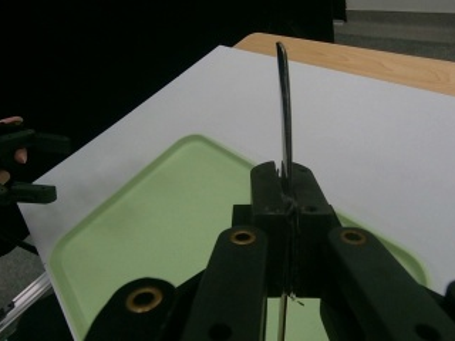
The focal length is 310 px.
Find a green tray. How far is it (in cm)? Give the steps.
Pixel: (167, 219)
Endpoints: (65, 309), (244, 159)
Size in pixels = √((244 - 65)² + (309 - 159)²) = 234 px
Real size ≈ 27.2 cm
Distance from the camera = focal length × real size / size in pixels = 310 × 27.2 / 234 = 36.0 cm
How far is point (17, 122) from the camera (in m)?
0.393
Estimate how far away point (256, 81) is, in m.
0.540
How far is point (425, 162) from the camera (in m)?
0.336
